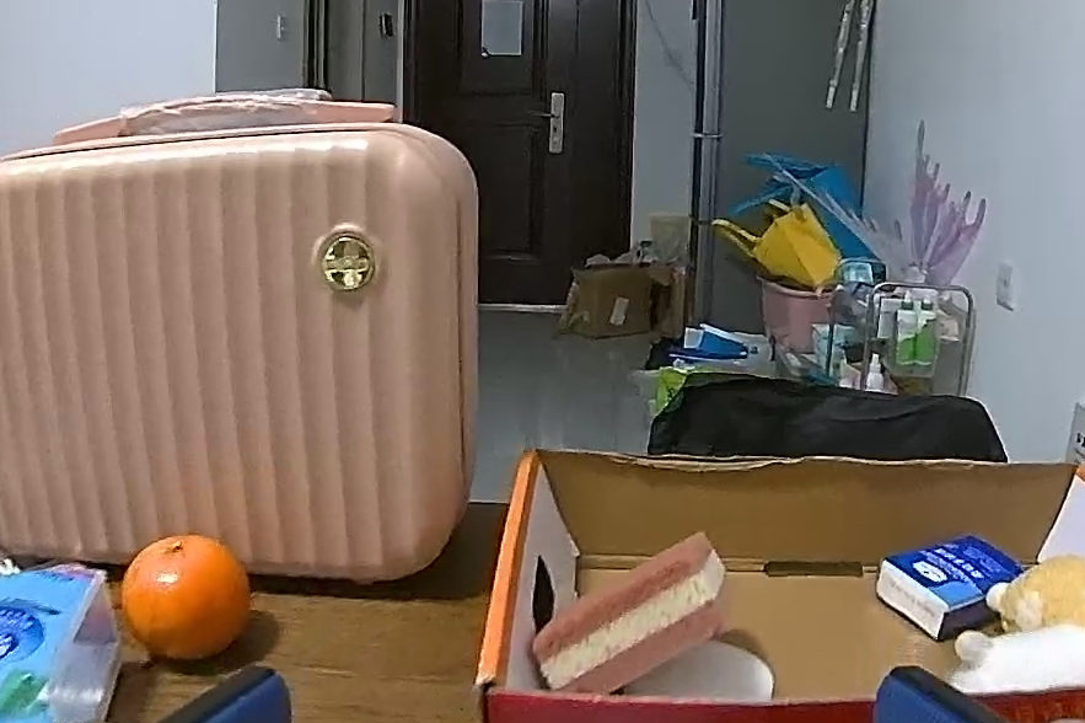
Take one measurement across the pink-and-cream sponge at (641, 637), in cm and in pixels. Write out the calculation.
Real size ≈ 3.3 cm
Edges: (613, 586), (658, 666)
Apparent size = sqrt((658 - 613)^2 + (666 - 586)^2) = 92 px
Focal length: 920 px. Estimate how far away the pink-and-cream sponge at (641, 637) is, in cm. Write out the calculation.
Distance = focal length * real size / apparent size = 920 * 3.3 / 92 = 33.0 cm
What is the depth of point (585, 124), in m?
4.433
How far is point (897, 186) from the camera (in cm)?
245.8
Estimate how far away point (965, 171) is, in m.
1.948
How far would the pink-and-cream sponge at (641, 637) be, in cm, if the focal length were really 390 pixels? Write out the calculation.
Distance = focal length * real size / apparent size = 390 * 3.3 / 92 = 14.0 cm
